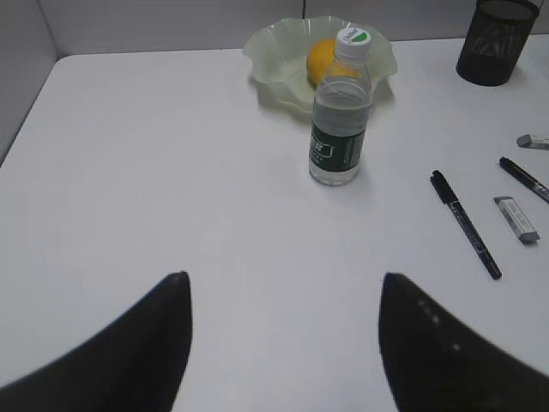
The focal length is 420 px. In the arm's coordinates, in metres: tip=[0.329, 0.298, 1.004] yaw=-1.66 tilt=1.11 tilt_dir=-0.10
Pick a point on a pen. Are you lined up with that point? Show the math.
Pen: at (449, 197)
Going straight down, the gripper lands: below the picture
Offset right in the picture ~ 0.193 m
Offset up in the picture ~ 0.256 m
Picture right, in the arm's axes = (cos(yaw), sin(yaw)) = (cos(-1.66), sin(-1.66)) = (-0.089, -0.996)
Picture up, in the arm's axes = (-sin(yaw), cos(yaw)) = (0.996, -0.089)
Move = offset right * picture right + offset up * picture up = 0.193 * (-0.089, -0.996) + 0.256 * (0.996, -0.089) = (0.238, -0.215) m
New position = tip + move = (0.329, 0.298) + (0.238, -0.215) = (0.567, 0.083) m
Length of the move = sqrt(0.238**2 + (-0.215)**2) = 0.321 m
Lined up (within 0.02 m)? 0.321 >= 0.02, so no
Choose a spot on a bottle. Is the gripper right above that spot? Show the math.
Bottle: at (341, 103)
Going straight down, the gripper lands: below the picture
Offset right in the picture ~ 0.061 m
Offset up in the picture ~ 0.274 m
Picture right, in the arm's axes = (cos(yaw), sin(yaw)) = (cos(-1.66), sin(-1.66)) = (-0.089, -0.996)
Picture up, in the arm's axes = (-sin(yaw), cos(yaw)) = (0.996, -0.089)
Move = offset right * picture right + offset up * picture up = 0.061 * (-0.089, -0.996) + 0.274 * (0.996, -0.089) = (0.267, -0.085) m
New position = tip + move = (0.329, 0.298) + (0.267, -0.085) = (0.596, 0.213) m
Length of the move = sqrt(0.267**2 + (-0.085)**2) = 0.280 m
Lined up (within 0.02 m)? 0.280 >= 0.02, so no
